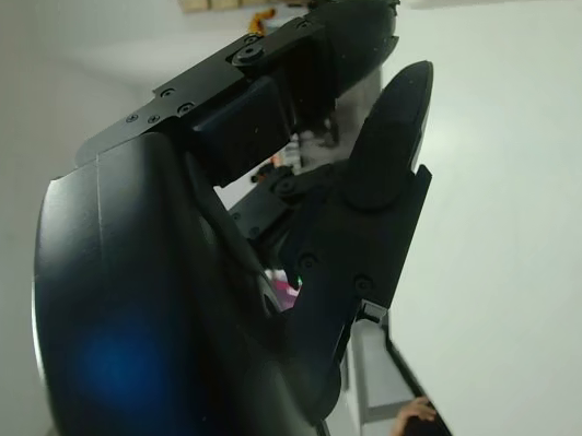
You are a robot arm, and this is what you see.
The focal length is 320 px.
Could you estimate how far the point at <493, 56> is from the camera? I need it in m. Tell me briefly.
The point at <493, 56> sits 0.315 m from the camera.
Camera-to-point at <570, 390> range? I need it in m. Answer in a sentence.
The z-distance from the camera to the point at <570, 390> is 0.286 m.
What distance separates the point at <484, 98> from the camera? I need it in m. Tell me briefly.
The point at <484, 98> sits 0.338 m from the camera.
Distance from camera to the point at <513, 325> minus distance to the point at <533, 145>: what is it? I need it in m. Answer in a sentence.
The point at <513, 325> is more remote from the camera than the point at <533, 145> by 0.061 m.
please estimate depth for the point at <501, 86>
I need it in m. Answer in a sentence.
The point at <501, 86> lies at roughly 0.311 m from the camera.
